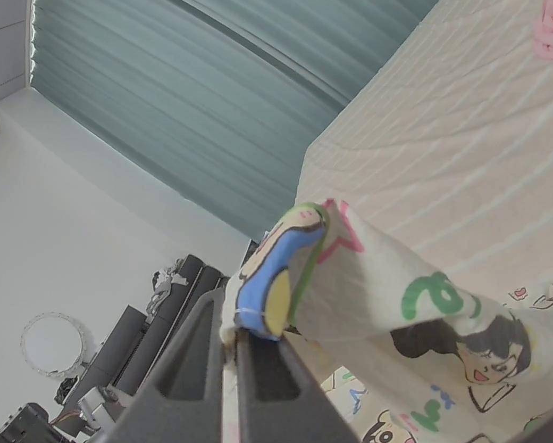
Give me the direct distance from the spot at 469,172 to the spot at 405,77. (in metres)
=> 0.57 metres.
Which one's nearer, the spot at 18,44 or the spot at 469,172?
=> The spot at 469,172.
Which is nearer to the camera, would you say: the spot at 101,191 or the spot at 374,196?
=> The spot at 374,196.
Give me the depth of the spot at 92,196. (in metres)
=> 2.12 metres.
Now determine: the spot at 405,77 or the spot at 203,129, which is farther from the camera?
=> The spot at 203,129.
Could you work out the distance between the spot at 18,44 and the spot at 92,196? (in metres)
=> 1.64 metres.
